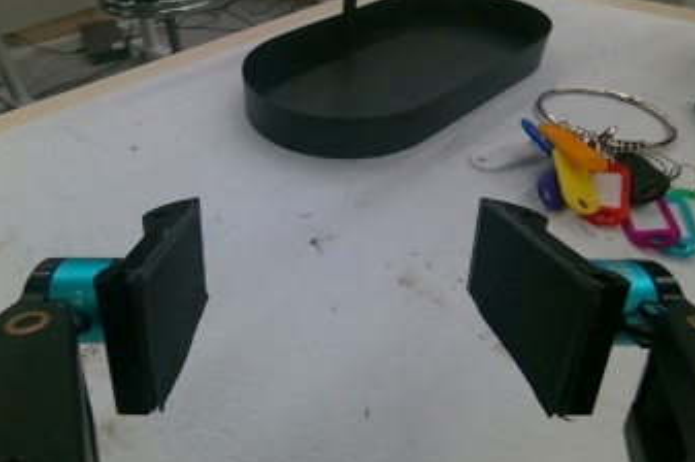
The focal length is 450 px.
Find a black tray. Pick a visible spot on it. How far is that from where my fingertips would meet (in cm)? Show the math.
Where the fingertips would meet: pixel (337, 254), depth ≈ 11.4 cm
Black tray: pixel (368, 79), depth ≈ 37.5 cm
Ahead = object depth − fingertip depth = 37.5 − 11.4 = 26.1 cm
Right of the fingertips ≈ 4.8 cm
Down from the fingertips ≈ -12.9 cm
Total distance = √(ahead² + right² + down²) = √(26.1² + 4.8² + (-12.9)²) = 29.5 cm
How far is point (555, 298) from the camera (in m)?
0.078
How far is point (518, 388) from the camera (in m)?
0.176
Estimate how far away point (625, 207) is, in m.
0.238
